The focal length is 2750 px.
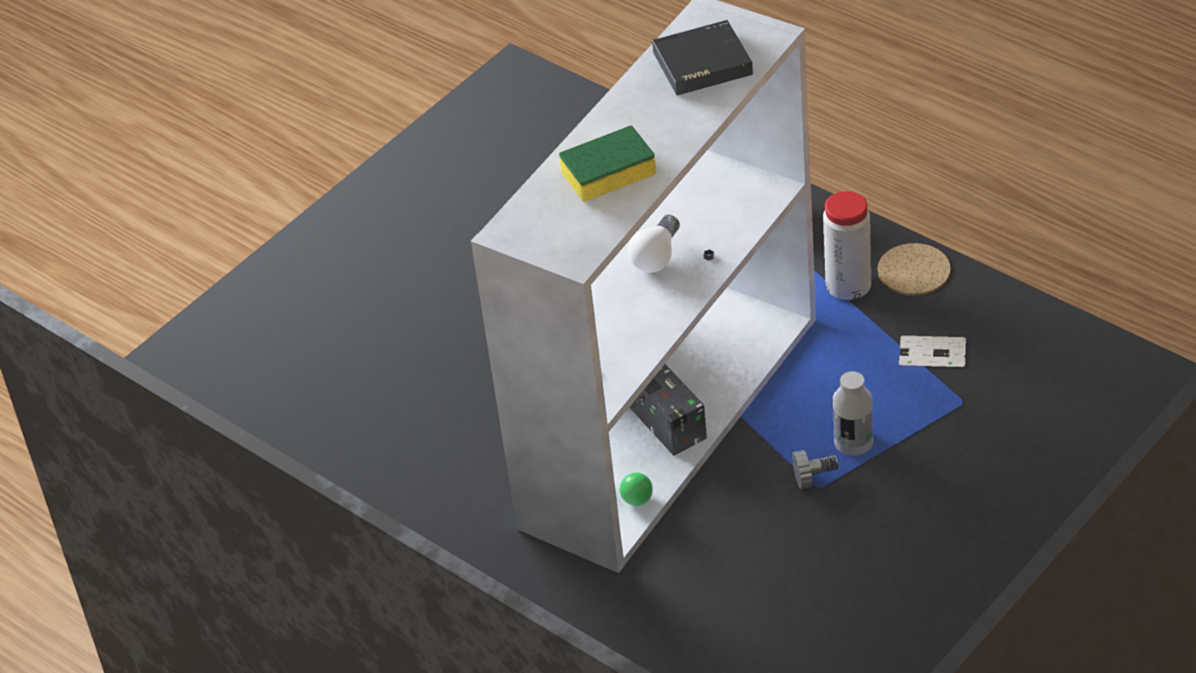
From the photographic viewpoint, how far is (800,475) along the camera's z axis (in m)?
3.474

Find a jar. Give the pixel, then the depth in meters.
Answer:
(847,245), 3.659 meters

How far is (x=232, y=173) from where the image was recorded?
4.983 meters

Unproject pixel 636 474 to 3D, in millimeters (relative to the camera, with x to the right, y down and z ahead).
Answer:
(48, 174, 3471)

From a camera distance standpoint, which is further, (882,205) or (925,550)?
(882,205)

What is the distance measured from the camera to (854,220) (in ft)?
11.917

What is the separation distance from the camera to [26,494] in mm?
4464

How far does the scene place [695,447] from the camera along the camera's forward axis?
11.653ft

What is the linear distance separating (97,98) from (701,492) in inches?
81.53

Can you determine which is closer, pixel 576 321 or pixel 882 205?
pixel 576 321

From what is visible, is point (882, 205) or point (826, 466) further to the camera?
point (882, 205)

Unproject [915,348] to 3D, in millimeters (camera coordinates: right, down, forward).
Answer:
(422, 16, 3662)

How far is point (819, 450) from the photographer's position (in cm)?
354.9

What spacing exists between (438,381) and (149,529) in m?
0.431

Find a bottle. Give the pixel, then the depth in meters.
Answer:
(853, 415), 3.484 meters

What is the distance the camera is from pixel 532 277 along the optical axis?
3.123m

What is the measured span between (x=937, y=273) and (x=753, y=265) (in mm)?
264

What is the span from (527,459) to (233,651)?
0.565m

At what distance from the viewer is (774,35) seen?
11.018 feet
